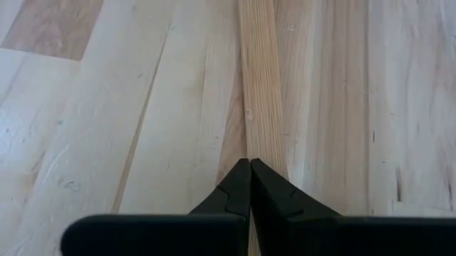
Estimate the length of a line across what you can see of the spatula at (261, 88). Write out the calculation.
True size: about 1.9 cm
Edges: (243, 90), (280, 87)
Size in pixels = sqrt((280 - 243)^2 + (90 - 87)^2) = 37 px
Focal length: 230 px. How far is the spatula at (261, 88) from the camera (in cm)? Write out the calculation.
Distance = focal length * true size / size in pixels = 230 * 1.9 / 37 = 11.8 cm
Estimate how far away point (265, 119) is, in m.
0.11
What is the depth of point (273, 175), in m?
0.08
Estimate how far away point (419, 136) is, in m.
0.12
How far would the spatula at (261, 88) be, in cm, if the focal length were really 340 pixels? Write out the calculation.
Distance = focal length * true size / size in pixels = 340 * 1.9 / 37 = 17.5 cm
